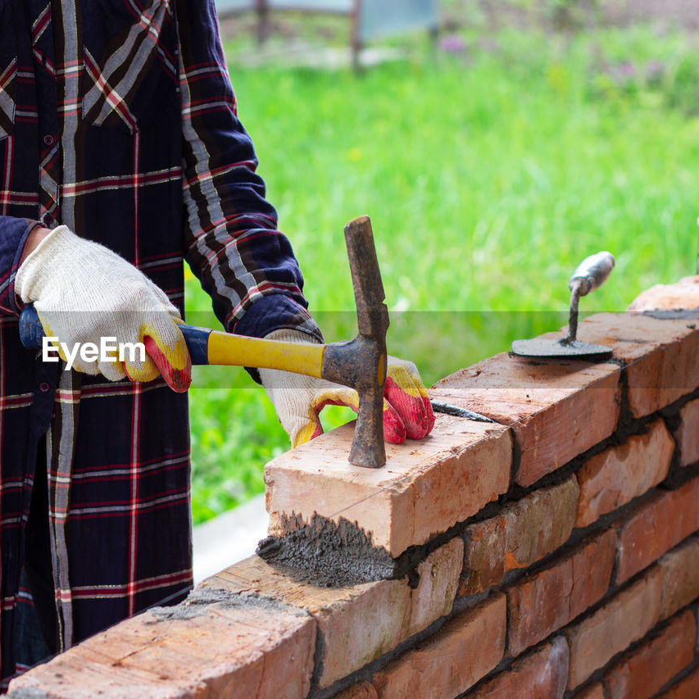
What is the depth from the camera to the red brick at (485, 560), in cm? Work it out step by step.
Opposite edges: (488, 518), (480, 592)
Real span across the line of sight ≈ 6.0 cm
Span in the image = √((488 - 480)² + (592 - 518)²) = 74 px
Focal length ≈ 2410 px
Distance = focal length × real span / span in the image = 2410 × 6.0 / 74 = 195.4 cm
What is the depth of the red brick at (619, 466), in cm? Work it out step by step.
Opposite edges: (579, 498), (674, 442)
Real span across the line of sight ≈ 9.9 cm
Span in the image = √((674 - 579)² + (498 - 442)²) = 110 px
Distance = focal length × real span / span in the image = 2410 × 9.9 / 110 = 216.9 cm
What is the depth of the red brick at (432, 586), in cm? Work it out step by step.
Opposite edges: (460, 537), (410, 635)
Real span across the line of sight ≈ 8.8 cm
Span in the image = √((460 - 410)² + (635 - 537)²) = 110 px
Distance = focal length × real span / span in the image = 2410 × 8.8 / 110 = 192.8 cm
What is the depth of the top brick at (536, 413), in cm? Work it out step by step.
Opposite edges: (430, 397), (620, 397)
Real span across the line of sight ≈ 16.3 cm
Span in the image = 620 - 430 = 190 px
Distance = focal length × real span / span in the image = 2410 × 16.3 / 190 = 206.8 cm
